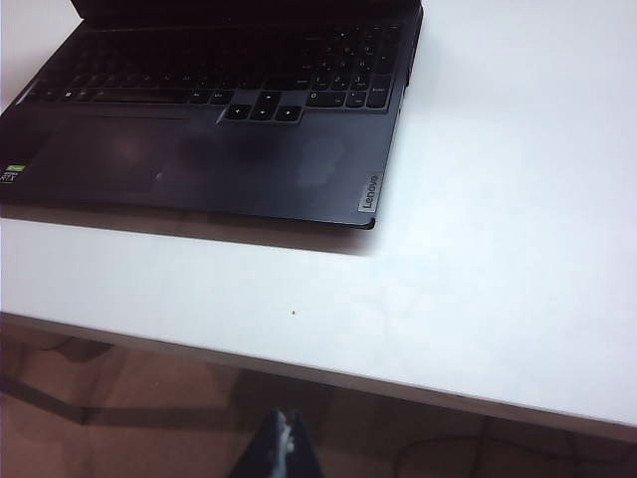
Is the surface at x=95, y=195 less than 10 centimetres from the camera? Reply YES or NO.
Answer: NO
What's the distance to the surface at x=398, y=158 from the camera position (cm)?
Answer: Its depth is about 32 centimetres.
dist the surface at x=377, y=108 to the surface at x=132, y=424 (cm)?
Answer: Around 99 centimetres.
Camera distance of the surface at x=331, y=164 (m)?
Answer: 0.30 metres from the camera.
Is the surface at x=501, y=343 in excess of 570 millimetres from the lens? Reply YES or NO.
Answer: NO
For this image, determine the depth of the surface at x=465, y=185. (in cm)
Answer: The camera is 30 centimetres from the surface at x=465, y=185.
